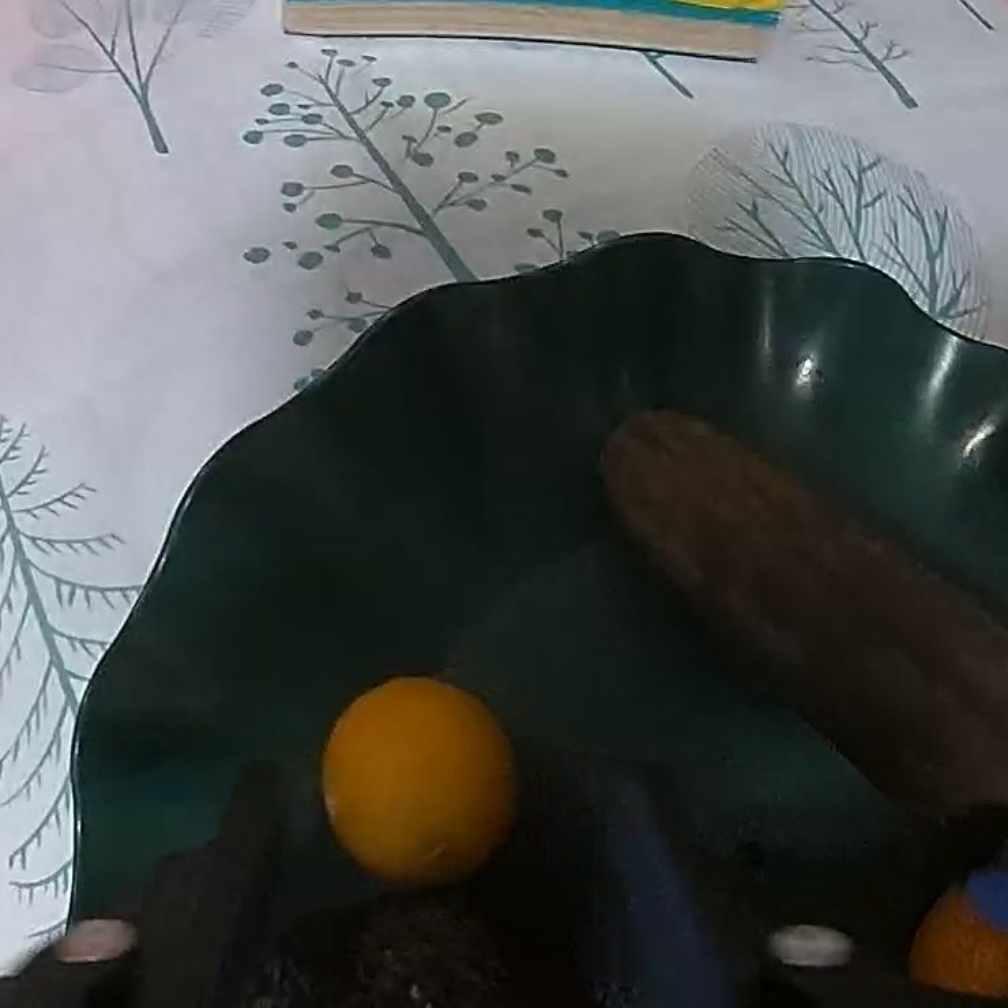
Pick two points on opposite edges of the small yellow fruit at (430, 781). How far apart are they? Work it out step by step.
Actual size ≈ 2.9 cm
Edge pixels: (322, 781), (514, 781)
Apparent size = 514 - 322 = 192 px
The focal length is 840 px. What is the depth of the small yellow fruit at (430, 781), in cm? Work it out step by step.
Depth = focal length × actual size / apparent size = 840 × 2.9 / 192 = 12.7 cm
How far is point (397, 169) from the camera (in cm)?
18.4
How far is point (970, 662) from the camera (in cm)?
10.7
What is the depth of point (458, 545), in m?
0.154
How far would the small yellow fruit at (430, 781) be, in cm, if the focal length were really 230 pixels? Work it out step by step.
Depth = focal length × actual size / apparent size = 230 × 2.9 / 192 = 3.5 cm
